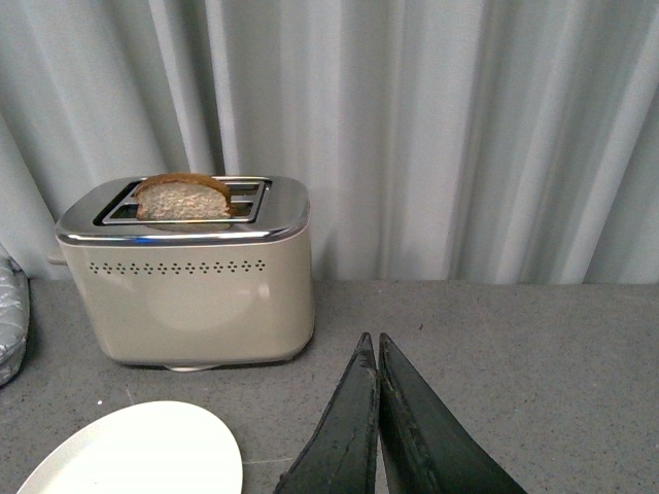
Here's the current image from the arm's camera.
[request] Point to the bread, then give the depth in centimeters. Answer NOT_FOUND if you can't see it.
[reply] 183,199, 39 cm
